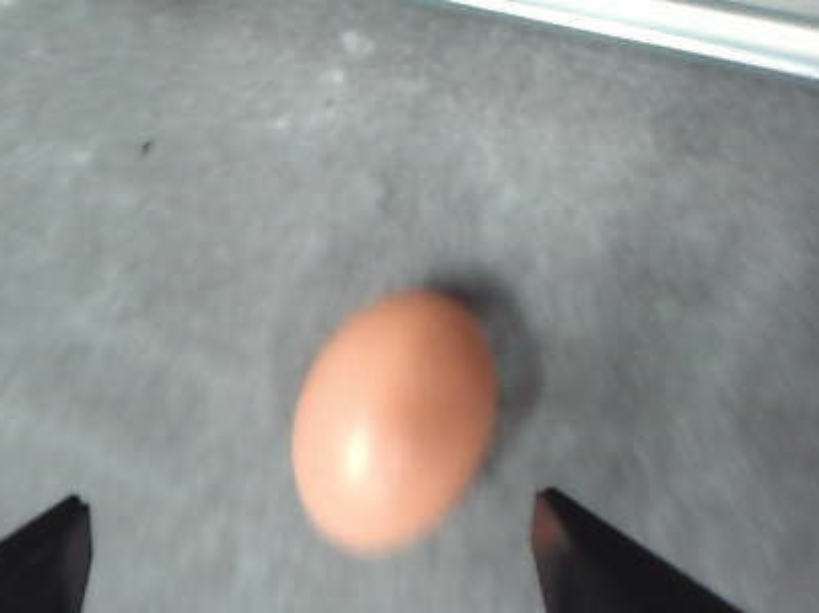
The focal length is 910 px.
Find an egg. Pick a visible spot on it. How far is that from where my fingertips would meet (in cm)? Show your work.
Where the fingertips would meet: pixel (317, 522), depth ≈ 12.3 cm
Egg: pixel (396, 412), depth ≈ 19.1 cm
Ahead = object depth - fingertip depth = 19.1 - 12.3 = 6.8 cm
Right of the fingertips ≈ 1.7 cm
Down from the fingertips ≈ -0.7 cm
Straight-line distance = √(ahead² + right² + down²) = √(6.8² + 1.7² + (-0.7)²) = 7.0 cm
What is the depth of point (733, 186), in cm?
21.4
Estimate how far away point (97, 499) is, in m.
0.249
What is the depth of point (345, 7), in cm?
25.7
